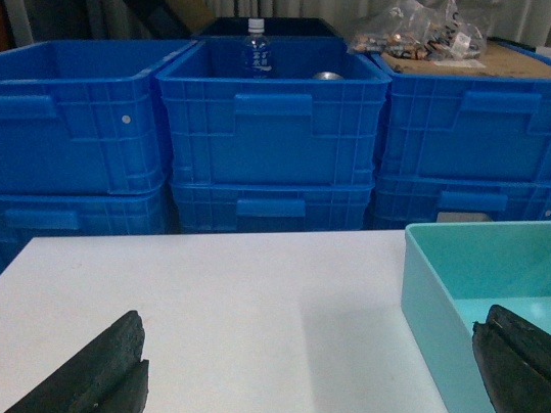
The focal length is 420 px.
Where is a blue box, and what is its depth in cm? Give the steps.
Position in the image: (290, 128)
Edges: (168, 111), (379, 111)
Size in the image = 379 - 168 = 211 px
Physical size ~ 29.1 cm
Depth = focal length * physical size / size in the image = 420 * 29.1 / 211 = 57.9 cm
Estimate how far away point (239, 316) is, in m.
0.460
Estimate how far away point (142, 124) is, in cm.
54.3
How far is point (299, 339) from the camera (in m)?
0.428
